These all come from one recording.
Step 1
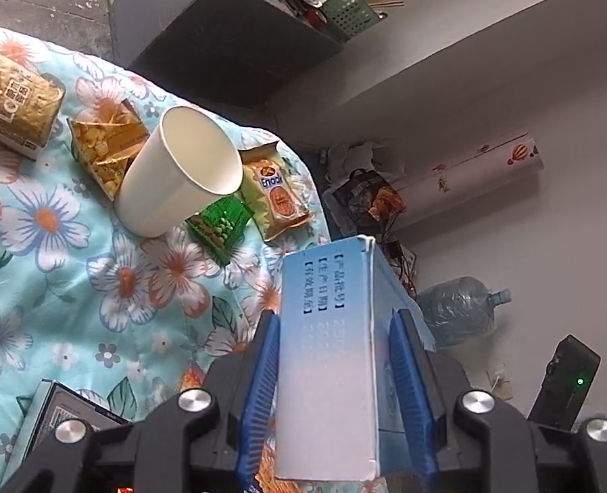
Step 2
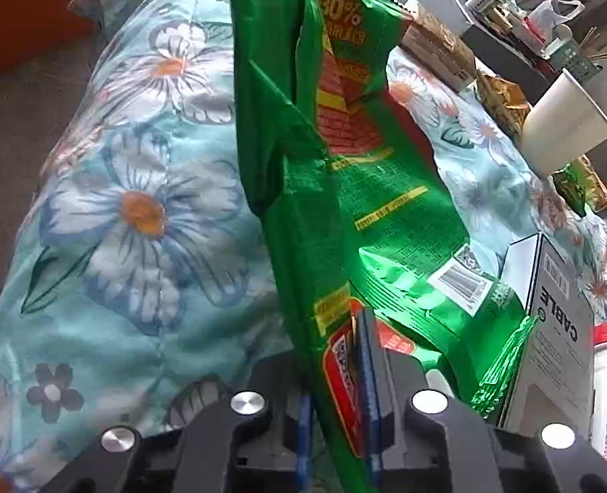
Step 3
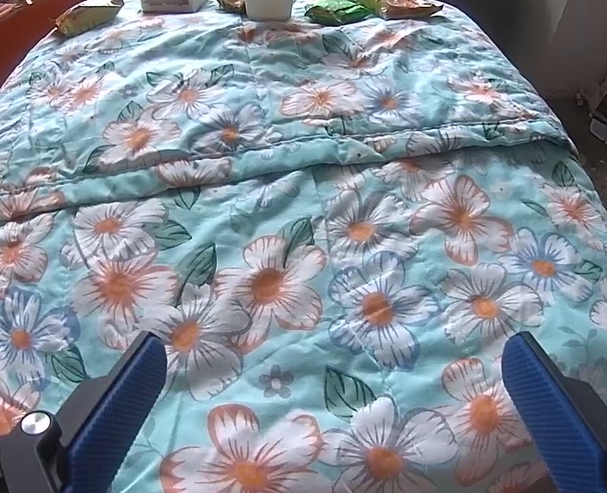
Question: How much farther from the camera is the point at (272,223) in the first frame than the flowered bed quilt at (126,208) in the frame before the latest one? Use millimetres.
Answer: 292 mm

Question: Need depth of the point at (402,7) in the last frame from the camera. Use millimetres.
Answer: 436 mm

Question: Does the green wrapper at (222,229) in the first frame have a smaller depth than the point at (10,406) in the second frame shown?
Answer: No

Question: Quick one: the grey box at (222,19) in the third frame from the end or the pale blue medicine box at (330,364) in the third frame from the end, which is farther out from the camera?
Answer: The grey box

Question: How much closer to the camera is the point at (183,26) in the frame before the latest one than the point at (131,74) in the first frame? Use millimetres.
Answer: 174 mm

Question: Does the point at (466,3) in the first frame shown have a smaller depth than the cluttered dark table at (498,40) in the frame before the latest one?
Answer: No

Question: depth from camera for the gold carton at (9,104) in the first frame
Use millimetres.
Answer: 209 mm

